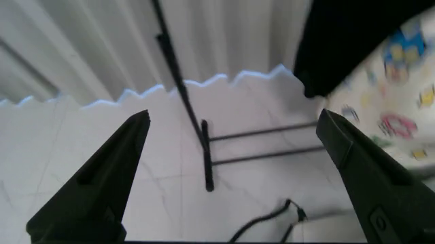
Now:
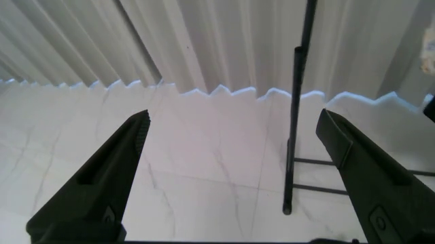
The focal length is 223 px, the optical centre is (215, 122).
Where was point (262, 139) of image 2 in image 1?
[177, 129]
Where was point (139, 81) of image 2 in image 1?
[32, 97]
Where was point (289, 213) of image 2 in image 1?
[212, 189]
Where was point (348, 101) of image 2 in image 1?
[249, 79]
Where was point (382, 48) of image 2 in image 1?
[258, 27]
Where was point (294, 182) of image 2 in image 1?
[212, 161]
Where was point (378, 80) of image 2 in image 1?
[264, 55]
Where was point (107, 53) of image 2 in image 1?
out of view
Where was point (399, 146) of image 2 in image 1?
[291, 108]
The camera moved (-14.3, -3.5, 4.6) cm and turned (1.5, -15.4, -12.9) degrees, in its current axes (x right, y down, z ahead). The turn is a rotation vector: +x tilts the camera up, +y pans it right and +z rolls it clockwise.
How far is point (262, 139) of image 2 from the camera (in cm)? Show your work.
Match in image 1: (177, 129)
Lens distortion: small
With the camera's turn undone = (177, 129) rotated by (-1.5, 15.4, 12.9) degrees = (236, 133)
Shift in x = 236 - 262 = -26 px
Pixels from centre = 236 - 215 = 21 px
Depth = (focal length * move right - pixels from centre * move ahead) / shift = (223 * (-14.3) - 21 * 4.6) / (-26) = (-3188.9 - 96.6) / (-26) = -3285.5 / (-26) = 126.4 cm
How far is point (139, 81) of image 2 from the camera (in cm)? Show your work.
Match in image 1: (32, 97)
Lens distortion: small
With the camera's turn undone = (32, 97) rotated by (-1.5, 15.4, 12.9) degrees = (123, 78)
Shift in x = 123 - 139 = -16 px
Pixels from centre = 123 - 215 = -92 px
Depth = (focal length * move right - pixels from centre * move ahead) / shift = (223 * (-14.3) - (-92) * 4.6) / (-16) = (-3188.9 - (-423.2)) / (-16) = -2765.7 / (-16) = 172.9 cm
